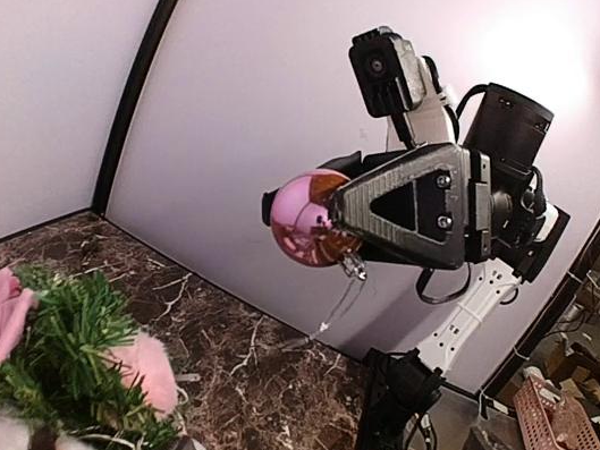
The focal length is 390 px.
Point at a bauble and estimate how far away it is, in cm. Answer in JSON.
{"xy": [304, 218], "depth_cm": 17.2}
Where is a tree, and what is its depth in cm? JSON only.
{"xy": [59, 374], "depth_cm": 15.7}
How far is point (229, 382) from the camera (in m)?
0.557
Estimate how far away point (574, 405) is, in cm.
76.7
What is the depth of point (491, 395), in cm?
79.6
